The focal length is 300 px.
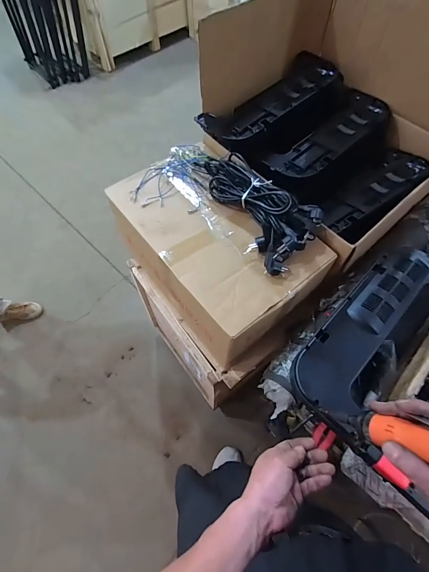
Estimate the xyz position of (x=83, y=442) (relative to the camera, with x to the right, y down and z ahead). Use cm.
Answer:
(-62.7, 75.0, 142.8)

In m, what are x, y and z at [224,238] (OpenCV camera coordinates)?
(0.024, -0.122, 0.761)

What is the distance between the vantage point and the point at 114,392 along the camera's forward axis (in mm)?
1502

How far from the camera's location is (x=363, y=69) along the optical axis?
976mm

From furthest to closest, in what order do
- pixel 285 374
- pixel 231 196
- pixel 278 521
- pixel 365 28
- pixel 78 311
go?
pixel 78 311, pixel 365 28, pixel 231 196, pixel 285 374, pixel 278 521

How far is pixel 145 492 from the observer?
1.37 m

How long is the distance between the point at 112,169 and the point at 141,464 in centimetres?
177.9

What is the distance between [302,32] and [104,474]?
194.6 centimetres

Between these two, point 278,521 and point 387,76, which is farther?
point 387,76

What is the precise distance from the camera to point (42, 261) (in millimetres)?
1772

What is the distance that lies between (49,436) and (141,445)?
431mm

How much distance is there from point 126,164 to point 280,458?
202.7 cm

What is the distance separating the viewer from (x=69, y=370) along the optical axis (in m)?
1.52

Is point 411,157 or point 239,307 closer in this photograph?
point 239,307

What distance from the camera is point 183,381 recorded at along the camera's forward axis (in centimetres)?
143.7

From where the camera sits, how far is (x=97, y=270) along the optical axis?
1782 millimetres

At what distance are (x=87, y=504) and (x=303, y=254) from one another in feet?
4.83

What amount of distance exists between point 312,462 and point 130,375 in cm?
120.1

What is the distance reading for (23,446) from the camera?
138.3 cm

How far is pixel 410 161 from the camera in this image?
0.96 metres

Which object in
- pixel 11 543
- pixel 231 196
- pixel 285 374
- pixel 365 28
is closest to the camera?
pixel 285 374

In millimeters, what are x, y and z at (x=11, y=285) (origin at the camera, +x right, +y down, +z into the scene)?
(-1157, -1, 1705)

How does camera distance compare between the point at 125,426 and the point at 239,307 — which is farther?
the point at 125,426
